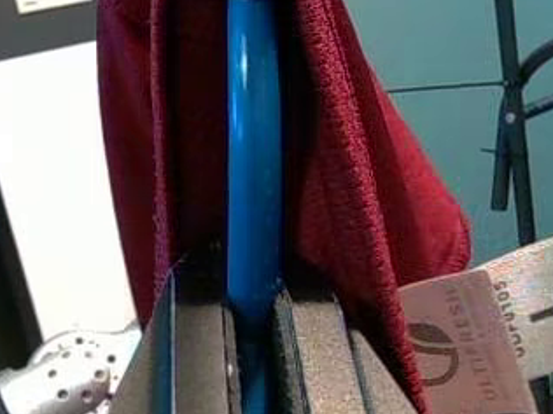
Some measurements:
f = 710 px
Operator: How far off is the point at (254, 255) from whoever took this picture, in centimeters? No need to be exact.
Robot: Roughly 8 centimeters.
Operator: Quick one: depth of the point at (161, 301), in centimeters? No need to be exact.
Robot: Roughly 8 centimeters.
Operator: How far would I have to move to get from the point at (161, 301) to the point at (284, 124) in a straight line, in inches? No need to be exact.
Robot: Roughly 1 inch.
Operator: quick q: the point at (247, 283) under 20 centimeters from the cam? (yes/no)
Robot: Yes.
